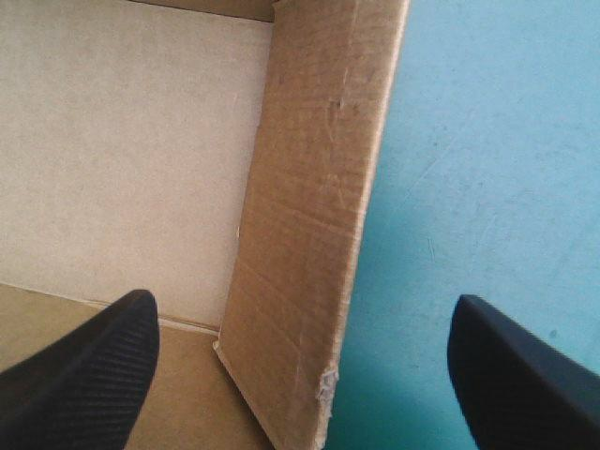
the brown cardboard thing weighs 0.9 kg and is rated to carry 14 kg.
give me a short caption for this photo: open cardboard box on a blue surface
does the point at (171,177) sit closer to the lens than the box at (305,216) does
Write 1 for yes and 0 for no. 0
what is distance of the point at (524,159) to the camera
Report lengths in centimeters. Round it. 24 cm
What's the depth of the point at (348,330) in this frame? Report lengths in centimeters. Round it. 26 cm
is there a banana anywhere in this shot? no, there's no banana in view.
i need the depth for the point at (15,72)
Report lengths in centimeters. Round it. 27 cm
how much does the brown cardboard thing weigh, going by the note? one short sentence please it weighs 0.9 kg.
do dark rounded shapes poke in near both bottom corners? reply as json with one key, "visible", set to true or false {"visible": true}
